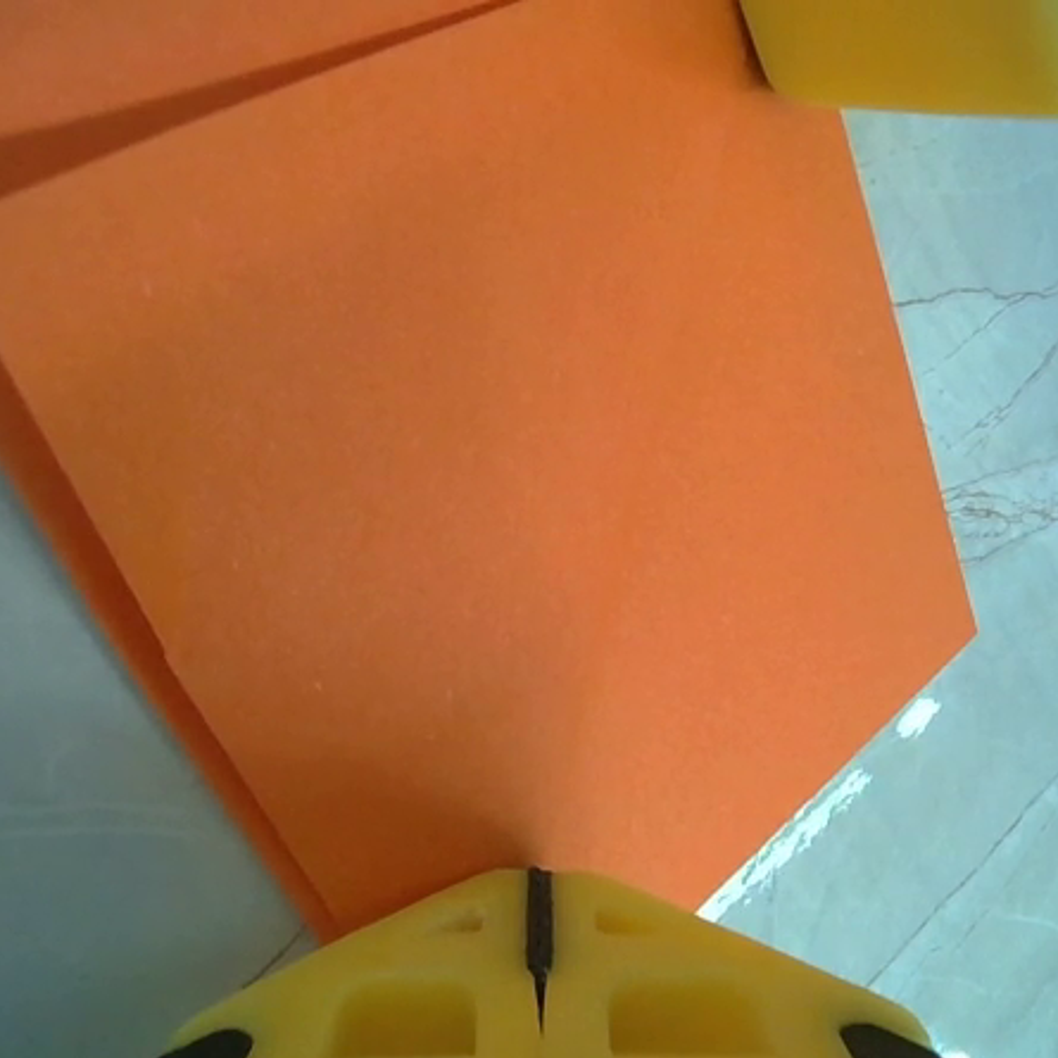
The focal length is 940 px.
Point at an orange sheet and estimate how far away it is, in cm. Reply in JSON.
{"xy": [438, 386], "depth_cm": 8.2}
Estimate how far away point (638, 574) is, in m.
0.097
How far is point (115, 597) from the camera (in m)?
0.070
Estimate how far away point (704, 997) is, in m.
0.070
